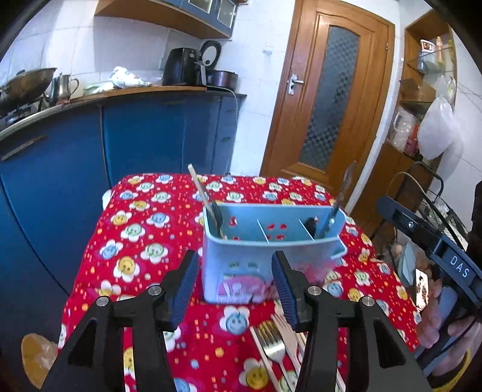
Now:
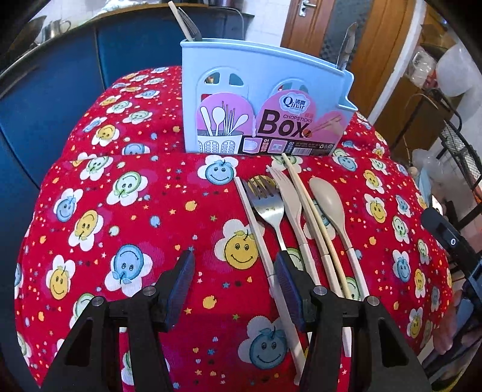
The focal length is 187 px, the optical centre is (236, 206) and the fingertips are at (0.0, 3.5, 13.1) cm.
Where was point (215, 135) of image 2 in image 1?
[232, 296]
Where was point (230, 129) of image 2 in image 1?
[244, 292]
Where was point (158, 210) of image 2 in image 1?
[195, 356]
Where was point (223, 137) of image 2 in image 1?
[238, 296]
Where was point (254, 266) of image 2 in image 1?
[266, 387]
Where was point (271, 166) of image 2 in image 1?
[274, 313]
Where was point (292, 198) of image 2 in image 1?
[290, 337]
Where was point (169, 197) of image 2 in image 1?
[201, 346]
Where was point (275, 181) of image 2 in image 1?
[277, 326]
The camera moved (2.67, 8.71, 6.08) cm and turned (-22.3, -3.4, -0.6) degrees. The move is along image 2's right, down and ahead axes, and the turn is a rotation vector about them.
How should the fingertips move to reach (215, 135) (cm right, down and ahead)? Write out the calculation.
In image 1: (232, 296)
Lens distortion: too large to triangulate
Estimated depth ≈ 16.5 cm
Right of the camera ≈ -2.0 cm
Down from the camera ≈ -6.6 cm
From the fingertips = (right, down, depth) - fingertips = (-2.0, -6.6, 16.5) - (0.0, 3.5, 13.1) = (-2.0, -10.1, 3.4) cm
Would closing now pinch that exact spot? no
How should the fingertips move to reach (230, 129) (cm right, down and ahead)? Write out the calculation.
In image 1: (244, 292)
Lens distortion: too large to triangulate
Estimated depth ≈ 16.0 cm
Right of the camera ≈ -0.6 cm
Down from the camera ≈ -7.1 cm
From the fingertips = (right, down, depth) - fingertips = (-0.6, -7.1, 16.0) - (0.0, 3.5, 13.1) = (-0.6, -10.6, 2.9) cm
Would closing now pinch that exact spot? no
